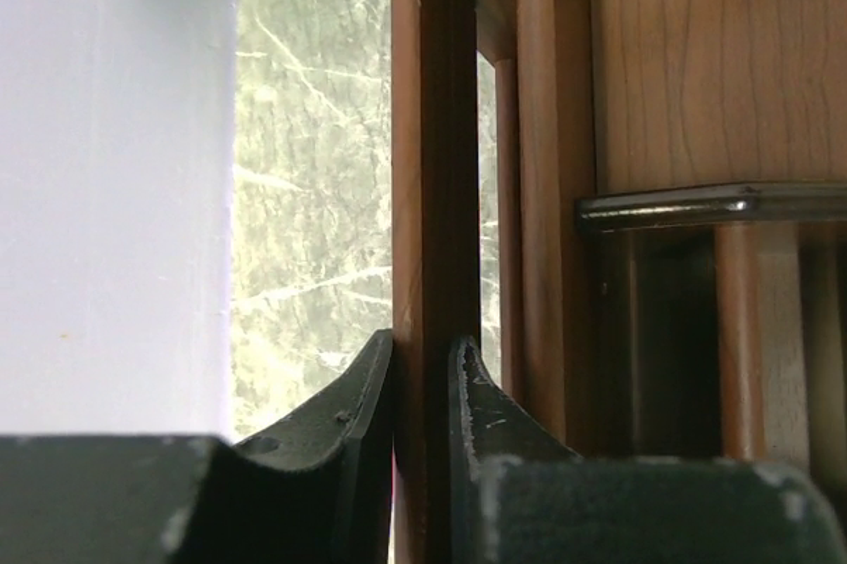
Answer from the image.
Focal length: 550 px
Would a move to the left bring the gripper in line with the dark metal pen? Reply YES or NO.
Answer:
NO
